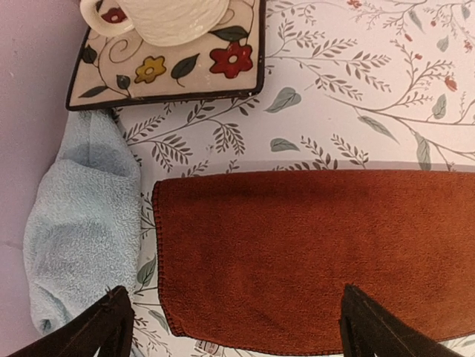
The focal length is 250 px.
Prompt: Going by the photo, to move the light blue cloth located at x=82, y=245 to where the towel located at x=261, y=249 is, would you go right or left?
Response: right

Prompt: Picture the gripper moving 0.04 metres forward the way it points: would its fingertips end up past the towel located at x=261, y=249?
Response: no

